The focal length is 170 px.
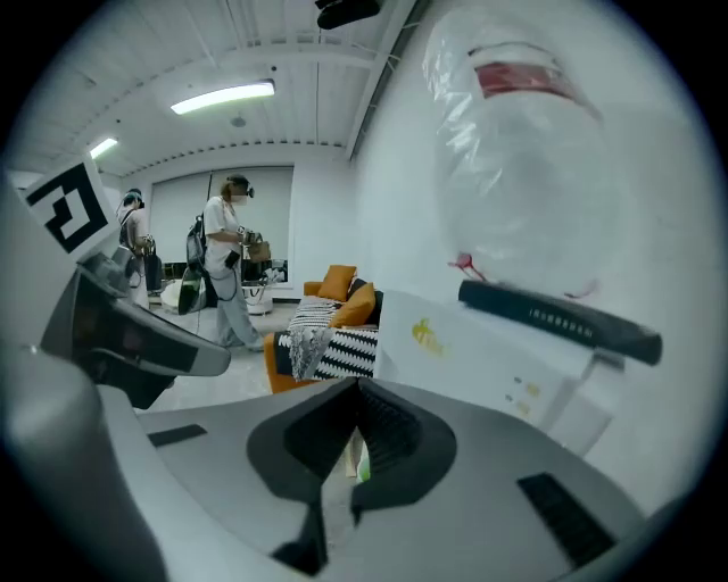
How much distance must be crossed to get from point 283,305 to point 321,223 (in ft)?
4.997

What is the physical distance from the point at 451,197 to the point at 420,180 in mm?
720

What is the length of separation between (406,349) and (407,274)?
2.420 ft

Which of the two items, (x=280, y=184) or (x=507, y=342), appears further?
(x=280, y=184)

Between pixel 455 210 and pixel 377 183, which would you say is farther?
pixel 377 183

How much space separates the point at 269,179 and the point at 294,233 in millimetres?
1154

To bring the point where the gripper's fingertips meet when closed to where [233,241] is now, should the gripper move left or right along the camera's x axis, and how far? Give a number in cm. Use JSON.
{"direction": "left", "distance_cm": 104.1}

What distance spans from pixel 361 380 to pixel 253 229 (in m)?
3.378

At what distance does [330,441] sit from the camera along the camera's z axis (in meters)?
0.073

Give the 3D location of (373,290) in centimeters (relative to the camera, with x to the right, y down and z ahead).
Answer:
(9.1, -3.1, 119.4)

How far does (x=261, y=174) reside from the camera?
8.040 feet

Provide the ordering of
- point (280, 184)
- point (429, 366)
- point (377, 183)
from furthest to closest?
point (280, 184), point (377, 183), point (429, 366)

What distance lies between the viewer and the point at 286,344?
636mm

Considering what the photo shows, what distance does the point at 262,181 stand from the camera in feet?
8.149

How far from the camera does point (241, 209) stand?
2.525 m

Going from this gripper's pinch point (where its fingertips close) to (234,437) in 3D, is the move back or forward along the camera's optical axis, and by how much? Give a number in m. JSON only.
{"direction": "back", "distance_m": 0.067}

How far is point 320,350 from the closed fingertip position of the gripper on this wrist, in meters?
0.589

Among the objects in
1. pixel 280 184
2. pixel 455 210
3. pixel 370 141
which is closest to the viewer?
pixel 455 210

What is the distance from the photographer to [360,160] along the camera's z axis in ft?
6.949

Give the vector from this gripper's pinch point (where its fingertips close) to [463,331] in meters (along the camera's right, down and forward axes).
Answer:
(0.088, -0.024, 0.016)

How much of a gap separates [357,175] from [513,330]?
2.799 metres

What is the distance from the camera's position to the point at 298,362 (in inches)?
24.45

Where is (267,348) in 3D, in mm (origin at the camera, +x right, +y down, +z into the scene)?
(-381, 221, 647)

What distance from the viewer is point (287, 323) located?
2.140 m

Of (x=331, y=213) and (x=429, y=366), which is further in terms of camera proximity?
(x=331, y=213)

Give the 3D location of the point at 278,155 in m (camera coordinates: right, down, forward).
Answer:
(-1.414, -2.407, 2.327)

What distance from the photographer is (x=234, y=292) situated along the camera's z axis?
130.3 centimetres
